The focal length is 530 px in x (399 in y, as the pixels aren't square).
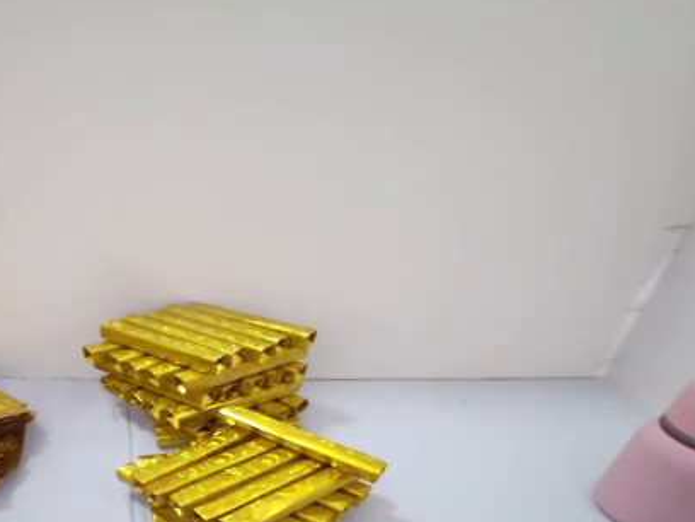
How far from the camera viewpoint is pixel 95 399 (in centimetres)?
48.6

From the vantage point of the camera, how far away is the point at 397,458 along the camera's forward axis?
0.47m

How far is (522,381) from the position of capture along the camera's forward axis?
0.66 meters

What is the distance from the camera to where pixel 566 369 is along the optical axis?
69.4cm

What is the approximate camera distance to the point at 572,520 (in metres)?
0.42

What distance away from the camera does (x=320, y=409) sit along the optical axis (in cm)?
54.1

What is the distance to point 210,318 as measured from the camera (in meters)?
0.48

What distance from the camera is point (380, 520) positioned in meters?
0.38

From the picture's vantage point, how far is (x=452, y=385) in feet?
2.06
